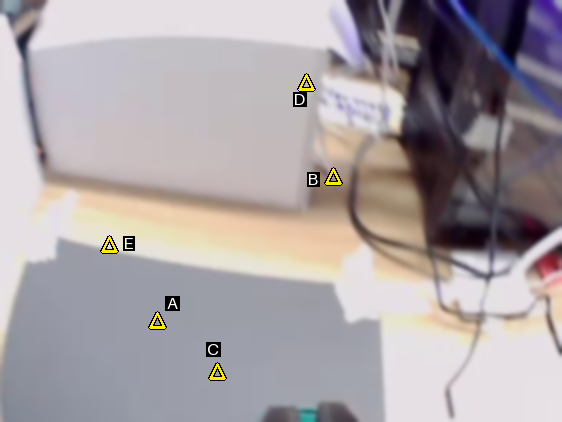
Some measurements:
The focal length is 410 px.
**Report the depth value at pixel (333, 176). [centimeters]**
48.9 cm

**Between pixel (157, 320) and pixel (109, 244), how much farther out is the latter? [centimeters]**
5.2 cm

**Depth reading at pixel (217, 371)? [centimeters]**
30.7 cm

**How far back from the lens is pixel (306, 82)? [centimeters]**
32.8 cm

